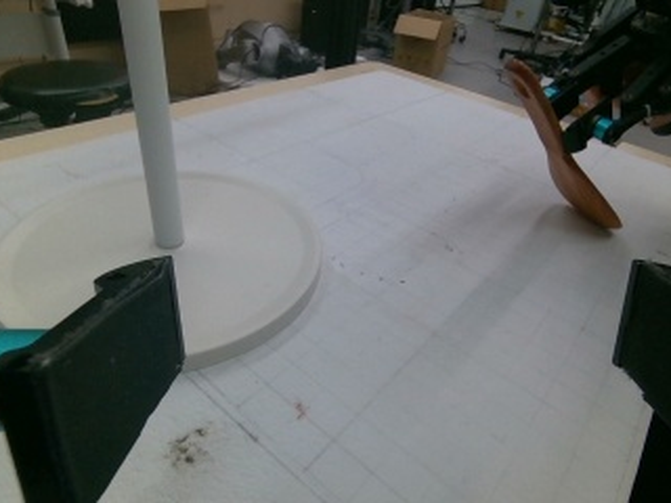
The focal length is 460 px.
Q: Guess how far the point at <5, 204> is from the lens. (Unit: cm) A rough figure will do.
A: 35 centimetres.
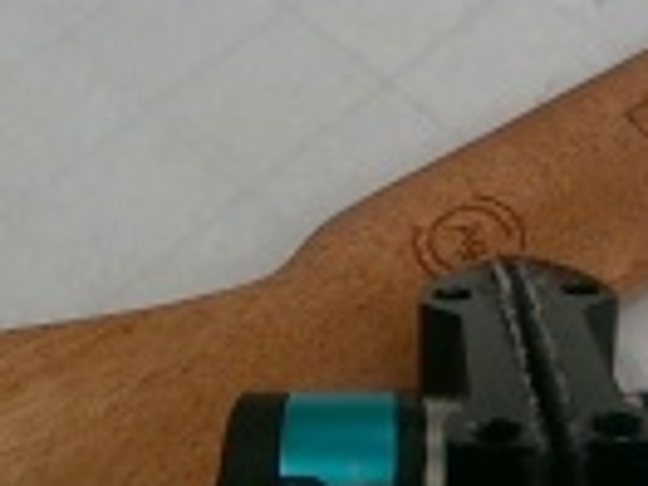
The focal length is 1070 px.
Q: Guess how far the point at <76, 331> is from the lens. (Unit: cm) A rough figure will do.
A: 10 centimetres.
